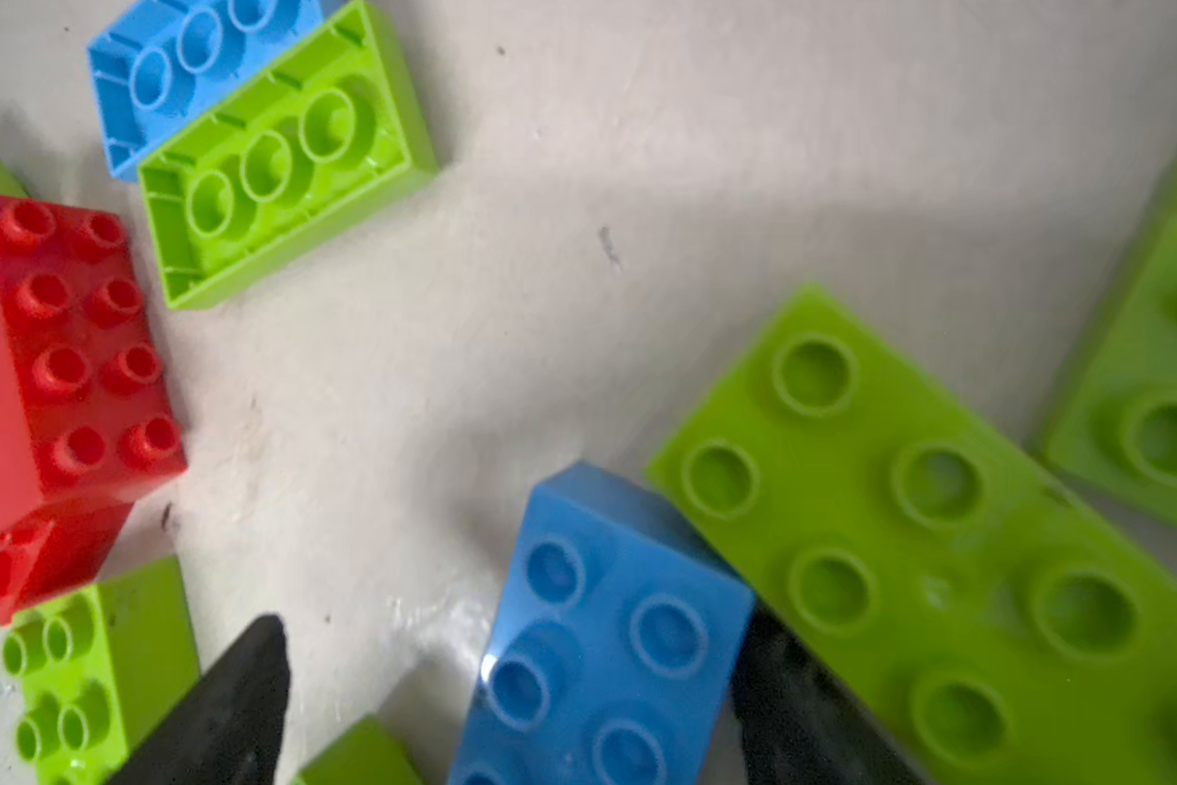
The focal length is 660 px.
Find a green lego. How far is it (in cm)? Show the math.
Position in the image: (1128, 746)
Endpoints: (906, 742), (1097, 518)
Apparent size = sqrt((1097 - 906)^2 + (742 - 518)^2) = 294 px
Real size: about 3.0 cm
Depth = focal length * real size / apparent size = 660 * 3.0 / 294 = 6.7 cm
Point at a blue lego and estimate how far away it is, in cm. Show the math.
Position in the image: (624, 609)
Endpoints: (480, 667), (710, 735)
Apparent size = sqrt((710 - 480)^2 + (735 - 667)^2) = 240 px
Real size: about 2.9 cm
Depth = focal length * real size / apparent size = 660 * 2.9 / 240 = 8.0 cm
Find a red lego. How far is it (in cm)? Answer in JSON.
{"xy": [75, 439], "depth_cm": 12.9}
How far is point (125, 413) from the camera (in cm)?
14.3
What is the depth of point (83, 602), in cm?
13.4
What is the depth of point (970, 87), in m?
0.089
